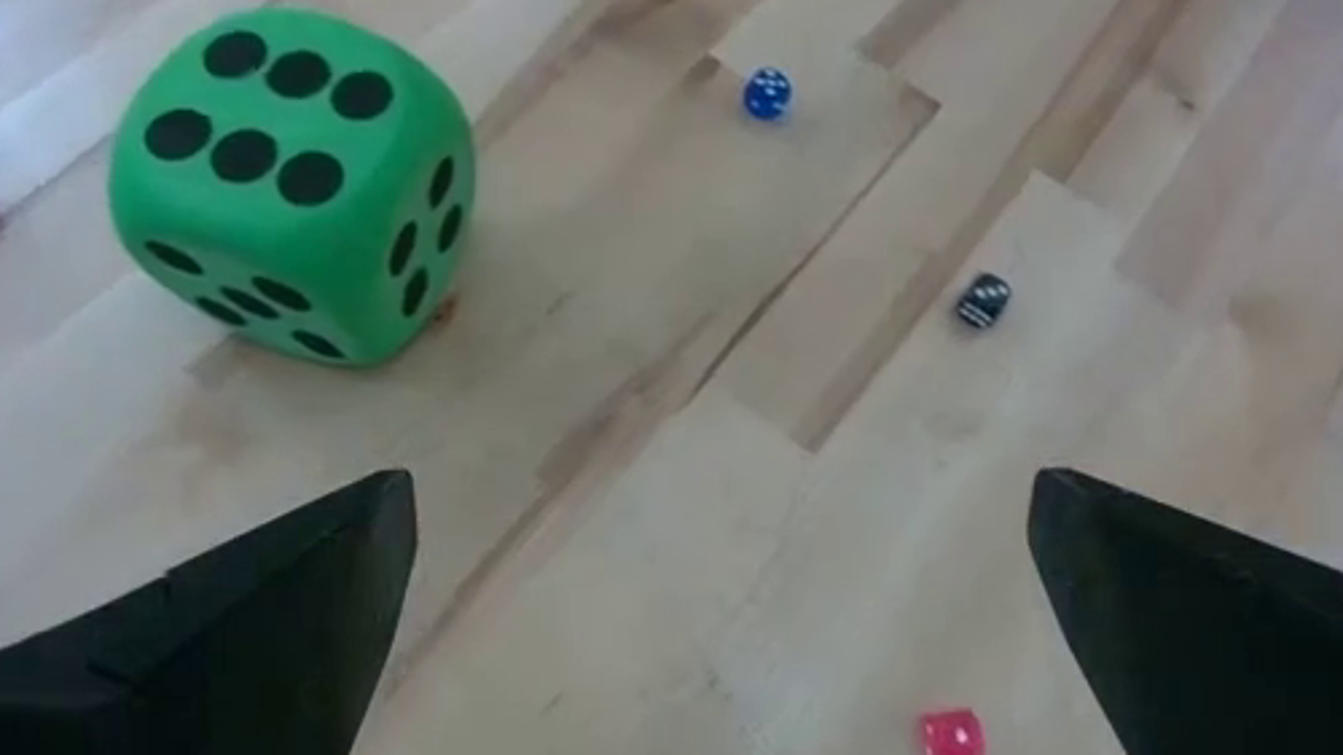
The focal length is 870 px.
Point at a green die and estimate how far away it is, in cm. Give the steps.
Pixel: (294, 154)
Edges: (134, 97), (458, 259)
Span in the image = √((458 − 134)² + (259 − 97)²) = 362 px
Actual span ≈ 10.1 cm
Distance = focal length × actual span ÷ span in the image = 870 × 10.1 ÷ 362 = 24.3 cm
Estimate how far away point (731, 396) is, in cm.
29.2
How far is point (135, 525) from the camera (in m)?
0.262
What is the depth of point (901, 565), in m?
0.274
